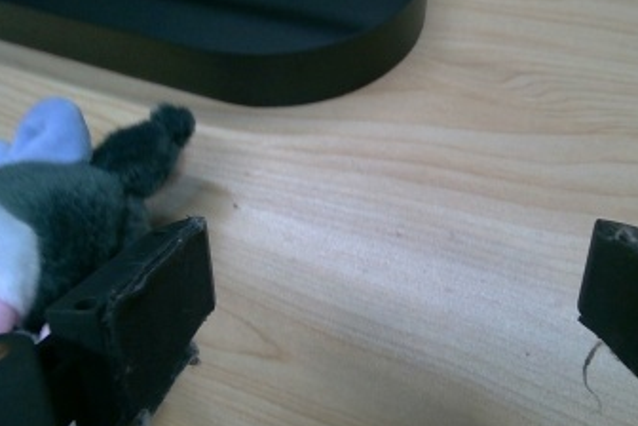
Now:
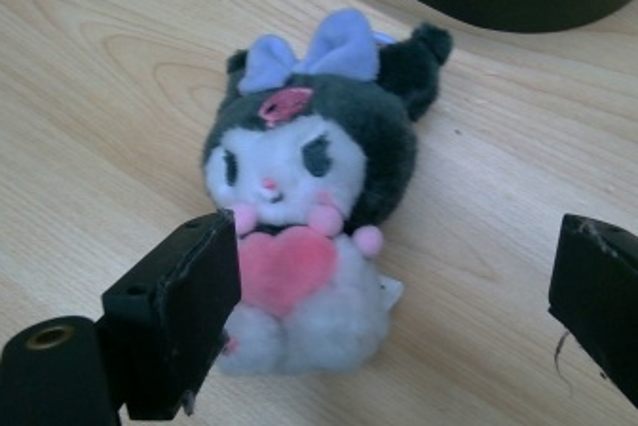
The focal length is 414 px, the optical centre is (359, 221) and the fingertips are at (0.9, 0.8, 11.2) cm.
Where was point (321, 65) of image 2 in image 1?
[21, 155]
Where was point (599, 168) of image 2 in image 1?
[385, 213]
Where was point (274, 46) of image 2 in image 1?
out of view
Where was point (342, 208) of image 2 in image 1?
[7, 300]
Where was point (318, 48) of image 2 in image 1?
[19, 139]
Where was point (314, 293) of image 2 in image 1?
out of view
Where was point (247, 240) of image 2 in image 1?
out of view
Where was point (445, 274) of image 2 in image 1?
[223, 363]
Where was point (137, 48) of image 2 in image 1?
out of view
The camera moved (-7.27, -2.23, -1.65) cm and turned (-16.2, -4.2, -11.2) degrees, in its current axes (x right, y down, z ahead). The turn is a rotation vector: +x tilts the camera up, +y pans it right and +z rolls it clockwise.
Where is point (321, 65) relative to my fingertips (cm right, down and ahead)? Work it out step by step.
In image 1: (21, 155)
Lens distortion: small
Corrected for the turn = (21, 155) rotated by (16.2, 4.2, 11.2) degrees = (66, -34)
Disparity in x = 66 − 321 = -255 px
Pixels from centre = 66 − 359 = -293 px
Depth = (focal length × move right − pixels from centre × move ahead) ÷ disparity = (414 × (-7.27) − (-293) × (-1.65)) ÷ (-255) = (-3009.78 − 483.45) ÷ (-255) = -3493.23 ÷ (-255) = 13.7 cm
Right of the camera = (x − centre x) × depth ÷ focal length = (321 − 359) × 13.7 ÷ 414 = -1.3 cm
Down from the camera = (y − centre y) × depth ÷ focal length = (65 − 221) × 13.7 ÷ 414 = -5.2 cm
Offset = (right, down, depth) − fingertips = (-1.3, -5.2, 13.7) − (0.9, 0.8, 11.2) = (-2.2, -6.0, 2.5) cm
If I closed now, would that point be between the fingertips? no
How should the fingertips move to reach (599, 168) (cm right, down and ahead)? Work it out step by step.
In image 1: (385, 213)
Lens distortion: small
Corrected for the turn = (385, 213) rotated by (16.2, 4.2, 11.2) degrees = (431, 101)
Disparity in x = 431 − 599 = -168 px
Pixels from centre = 431 − 359 = 72 px
Depth = (focal length × move right − pixels from centre × move ahead) ÷ disparity = (414 × (-7.27) − 72 × (-1.65)) ÷ (-168) = (-3009.78 − (-118.8)) ÷ (-168) = -2890.98 ÷ (-168) = 17.2 cm
Right of the camera = (x − centre x) × depth ÷ focal length = (599 − 359) × 17.2 ÷ 414 = 10.0 cm
Down from the camera = (y − centre y) × depth ÷ focal length = (168 − 221) × 17.2 ÷ 414 = -2.2 cm
Offset = (right, down, depth) − fingertips = (10.0, -2.2, 17.2) − (0.9, 0.8, 11.2) = (9.1, -3.0, 6.0) cm
If I closed now, would that point be between the fingertips? no
